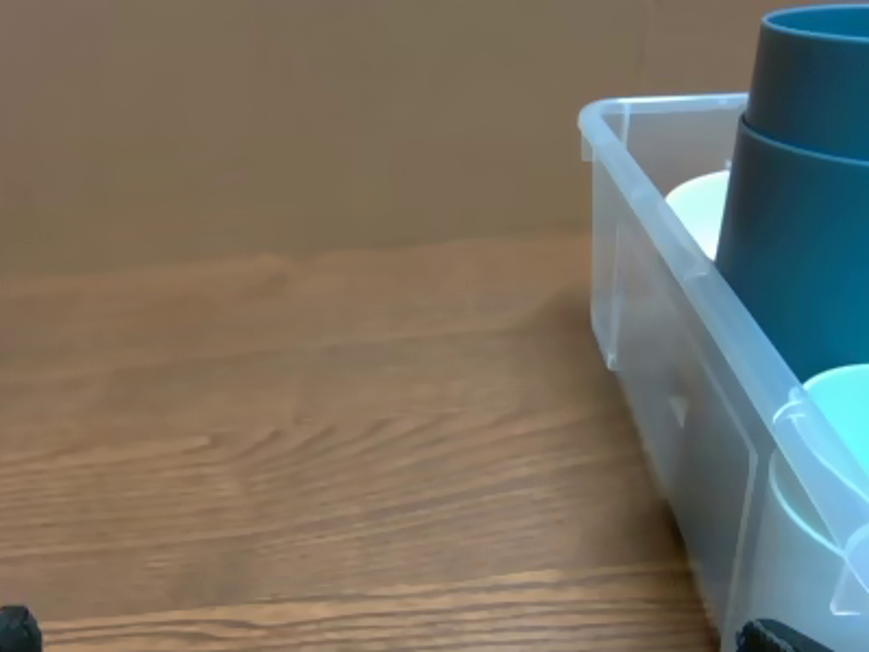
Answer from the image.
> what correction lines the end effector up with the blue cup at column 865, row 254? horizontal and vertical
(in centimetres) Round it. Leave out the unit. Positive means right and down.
[14, -2]
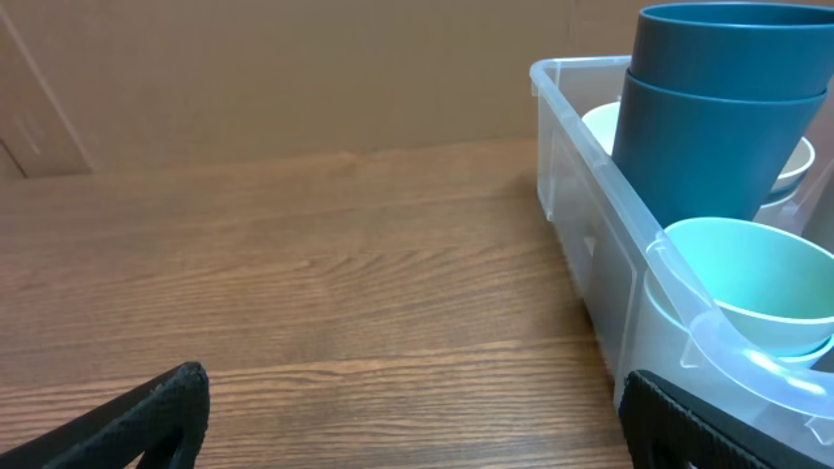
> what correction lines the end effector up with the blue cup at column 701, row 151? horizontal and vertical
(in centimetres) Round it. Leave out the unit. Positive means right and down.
[14, -2]
